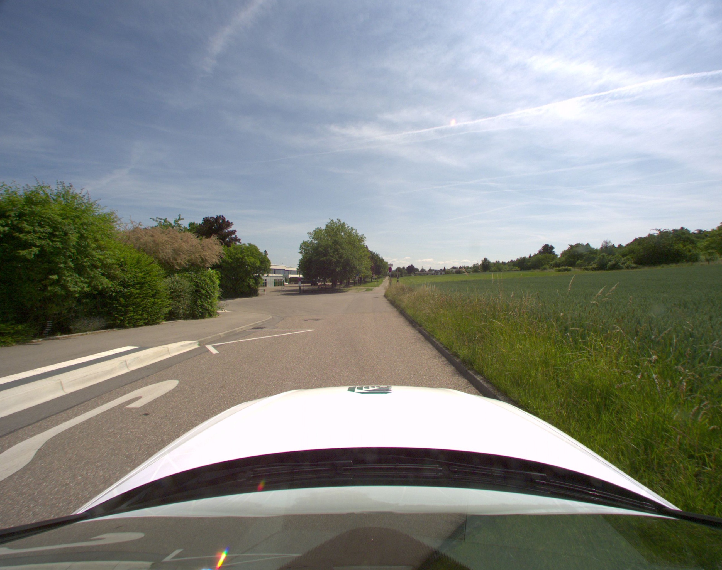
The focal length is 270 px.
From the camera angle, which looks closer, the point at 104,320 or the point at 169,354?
the point at 169,354

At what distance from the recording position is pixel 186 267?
11908 mm

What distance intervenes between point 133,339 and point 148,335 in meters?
0.59

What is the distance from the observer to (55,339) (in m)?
6.61

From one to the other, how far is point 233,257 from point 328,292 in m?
17.9

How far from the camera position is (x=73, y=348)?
5710mm

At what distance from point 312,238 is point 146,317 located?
55.6 m

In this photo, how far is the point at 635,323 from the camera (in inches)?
124

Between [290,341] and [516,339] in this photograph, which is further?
[290,341]

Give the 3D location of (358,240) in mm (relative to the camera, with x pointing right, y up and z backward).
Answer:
(-1795, 10291, -64986)

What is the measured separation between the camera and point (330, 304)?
74.3 feet

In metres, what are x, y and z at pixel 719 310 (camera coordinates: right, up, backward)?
(5.32, -0.40, -4.07)

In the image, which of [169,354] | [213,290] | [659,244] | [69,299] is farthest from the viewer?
[659,244]

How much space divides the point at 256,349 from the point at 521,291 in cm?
971

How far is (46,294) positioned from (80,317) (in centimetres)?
179

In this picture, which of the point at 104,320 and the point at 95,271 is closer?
the point at 95,271

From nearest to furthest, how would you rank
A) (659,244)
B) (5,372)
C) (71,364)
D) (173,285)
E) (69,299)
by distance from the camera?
(5,372) < (71,364) < (69,299) < (173,285) < (659,244)

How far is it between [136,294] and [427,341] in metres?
9.41

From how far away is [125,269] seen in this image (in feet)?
27.7

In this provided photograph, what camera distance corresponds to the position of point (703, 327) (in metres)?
3.00

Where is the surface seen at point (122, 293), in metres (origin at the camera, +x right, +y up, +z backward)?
(-7.67, -0.31, -8.51)

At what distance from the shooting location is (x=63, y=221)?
657 centimetres

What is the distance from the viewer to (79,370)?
4.34 meters
